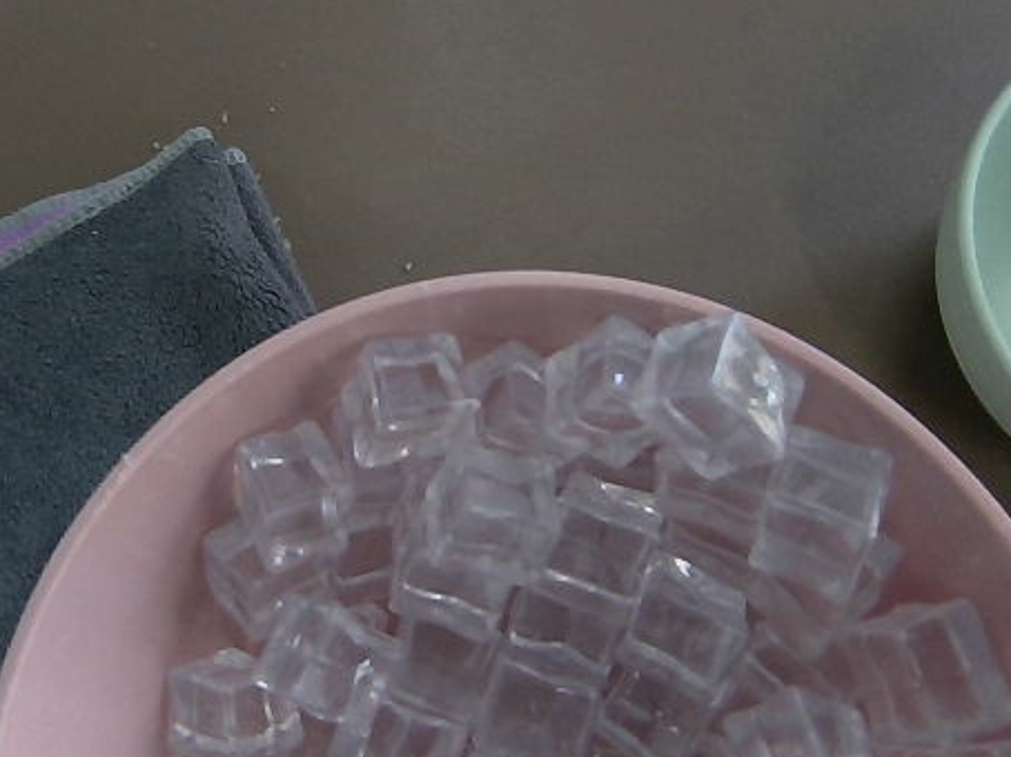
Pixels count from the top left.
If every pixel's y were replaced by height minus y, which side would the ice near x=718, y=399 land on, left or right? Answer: Right
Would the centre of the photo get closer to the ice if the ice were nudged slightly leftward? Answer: Yes
